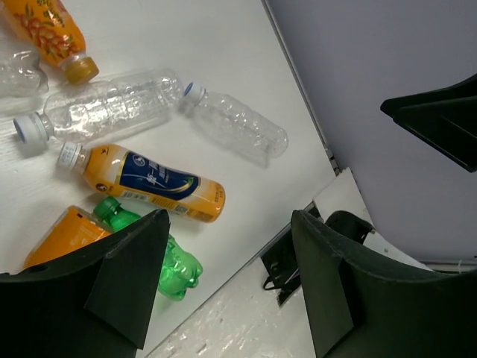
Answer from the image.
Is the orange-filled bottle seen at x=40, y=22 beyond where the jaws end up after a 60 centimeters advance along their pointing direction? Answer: no
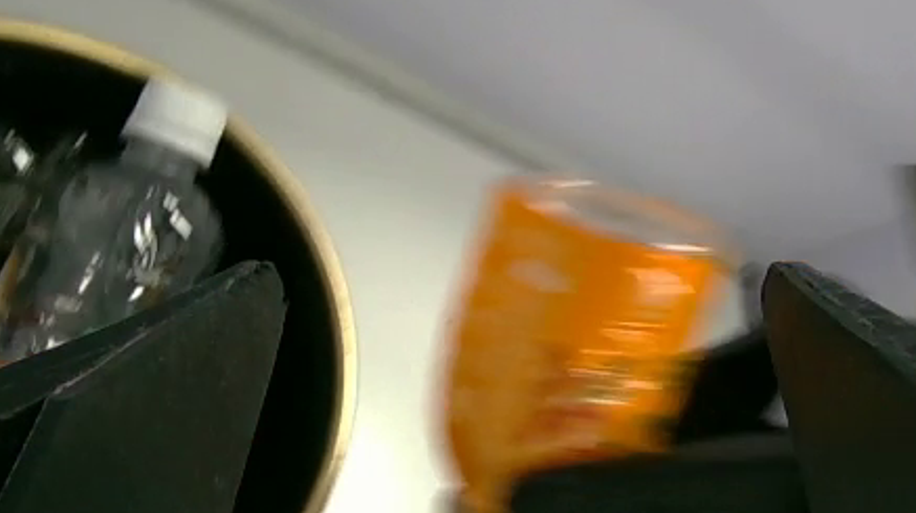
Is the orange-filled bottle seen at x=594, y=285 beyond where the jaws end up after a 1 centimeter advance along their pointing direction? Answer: yes
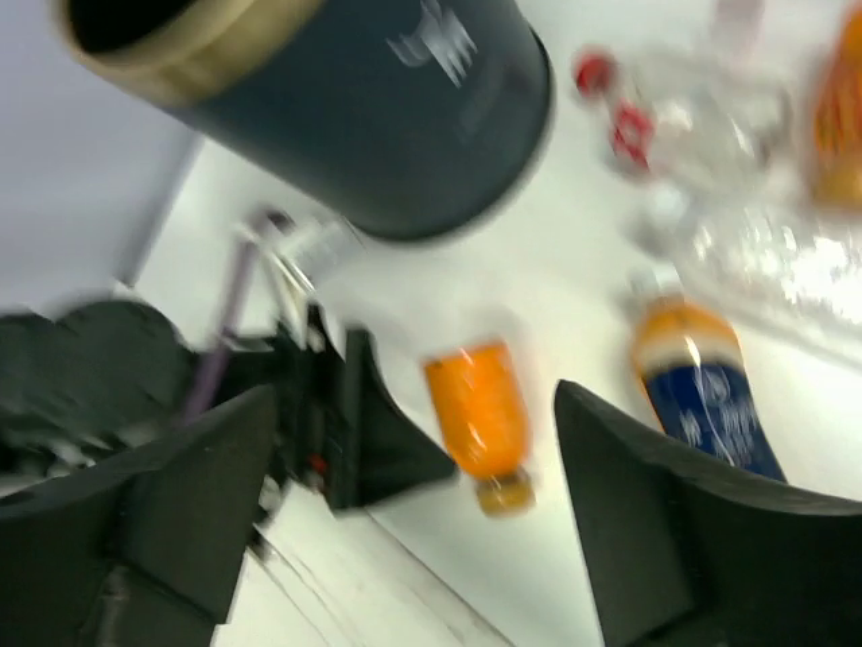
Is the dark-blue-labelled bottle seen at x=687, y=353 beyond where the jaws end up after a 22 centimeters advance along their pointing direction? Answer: no
